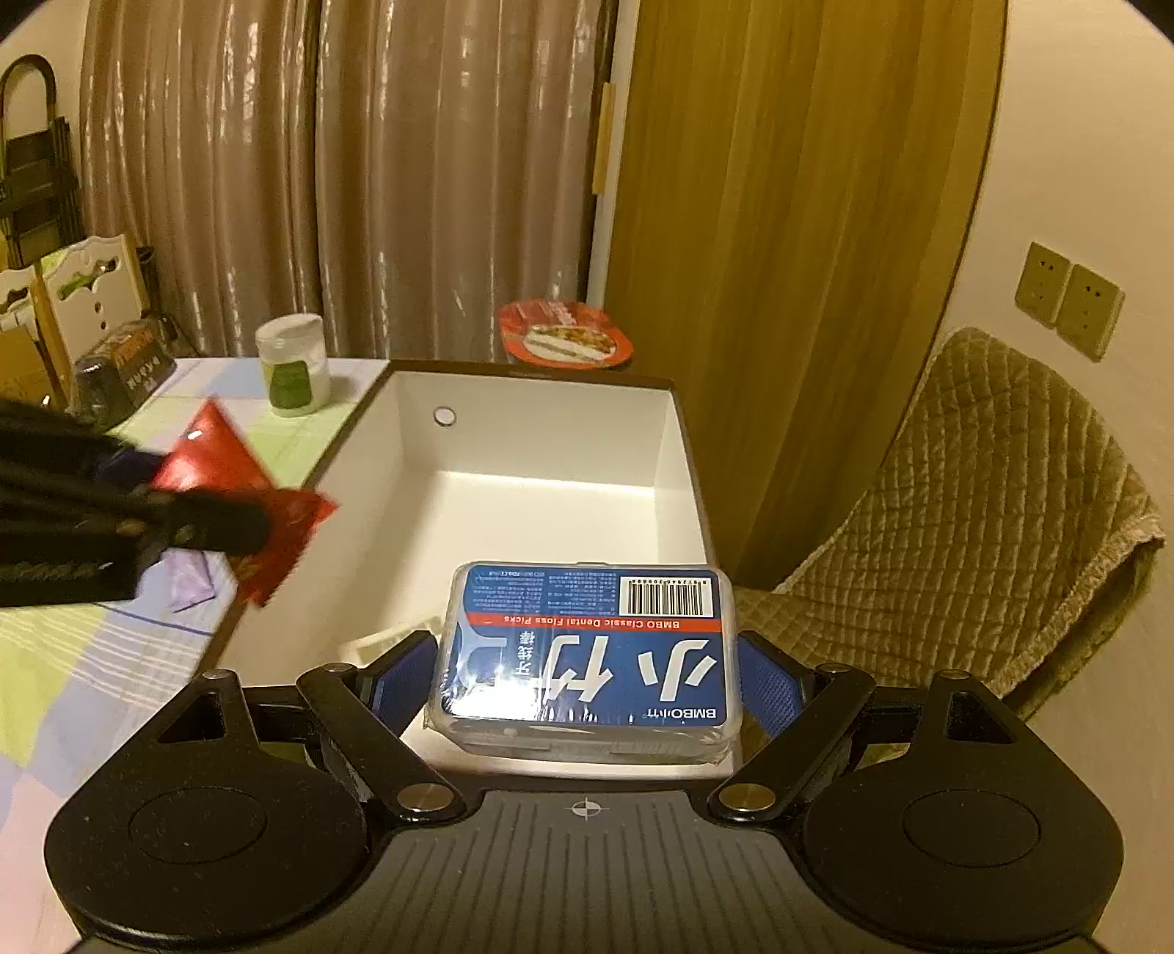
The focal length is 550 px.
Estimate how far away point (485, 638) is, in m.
0.130
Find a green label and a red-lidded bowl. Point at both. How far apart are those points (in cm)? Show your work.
Green label: at (292, 368), depth: about 53.6 cm
Red-lidded bowl: at (566, 335), depth: about 56.2 cm
Difference in the image plane: about 30.7 cm
Depth difference = 56.2 - 53.6 = 2.6 cm
Total distance = sqrt(difference in the image plane^2 + depth difference^2) = sqrt(30.7^2 + 2.6^2) = 30.8 cm
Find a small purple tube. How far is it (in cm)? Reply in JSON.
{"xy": [188, 580], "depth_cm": 36.4}
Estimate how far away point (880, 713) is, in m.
0.077
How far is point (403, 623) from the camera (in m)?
0.375
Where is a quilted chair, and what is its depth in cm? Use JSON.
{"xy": [969, 514], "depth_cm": 52.6}
